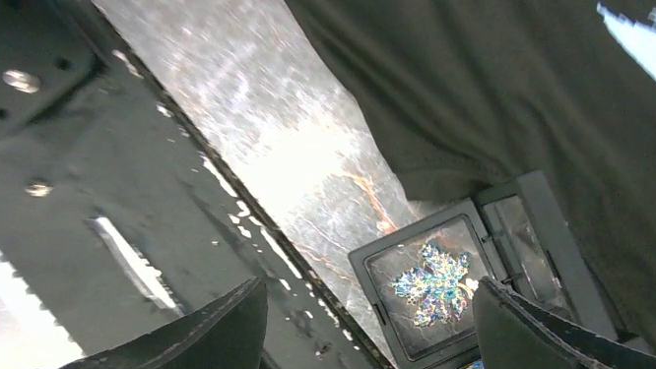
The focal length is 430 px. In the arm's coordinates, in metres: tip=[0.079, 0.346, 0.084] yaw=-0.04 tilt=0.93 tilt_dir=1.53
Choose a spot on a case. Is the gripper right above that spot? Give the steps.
Case: at (421, 268)
Spot straight below the gripper: (371, 276)
Gap right in the picture ≈ 0.025 m
Gap up in the picture ≈ 0.004 m
Picture right, in the arm's axes = (cos(yaw), sin(yaw)) = (cos(-0.04), sin(-0.04)) = (0.999, -0.040)
Picture up, in the arm's axes = (-sin(yaw), cos(yaw)) = (0.040, 0.999)
Move = gap right * picture right + gap up * picture up = 0.025 * (0.999, -0.040) + 0.004 * (0.040, 0.999) = (0.025, 0.003) m
Target = tip + move = (0.079, 0.346) + (0.025, 0.003) = (0.104, 0.349) m
Distance to move = sqrt(0.025^2 + 0.003^2) = 0.025 m
Lined up (within 0.02 m)? 0.025 >= 0.02, so no
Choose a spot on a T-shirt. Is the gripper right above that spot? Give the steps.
T-shirt: at (621, 93)
Spot straight below the gripper: (371, 276)
Gap right in the picture ≈ 0.129 m
Gap up in the picture ≈ 0.094 m
Picture right, in the arm's axes = (cos(yaw), sin(yaw)) = (cos(-0.04), sin(-0.04)) = (0.999, -0.040)
Picture up, in the arm's axes = (-sin(yaw), cos(yaw)) = (0.040, 0.999)
Move = gap right * picture right + gap up * picture up = 0.129 * (0.999, -0.040) + 0.094 * (0.040, 0.999) = (0.133, 0.089) m
Target = tip + move = (0.079, 0.346) + (0.133, 0.089) = (0.212, 0.435) m
Distance to move = sqrt(0.133^2 + 0.089^2) = 0.160 m
Lined up (within 0.02 m)? 0.160 >= 0.02, so no
